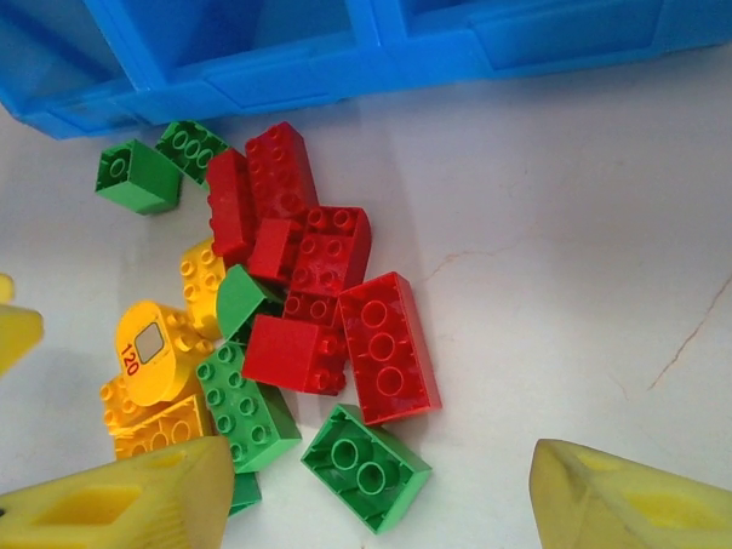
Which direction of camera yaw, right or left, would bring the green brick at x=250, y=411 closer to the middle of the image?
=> left
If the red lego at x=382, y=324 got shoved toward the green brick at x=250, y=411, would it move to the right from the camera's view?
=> no
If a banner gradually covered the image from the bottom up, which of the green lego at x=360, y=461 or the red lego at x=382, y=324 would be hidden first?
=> the green lego
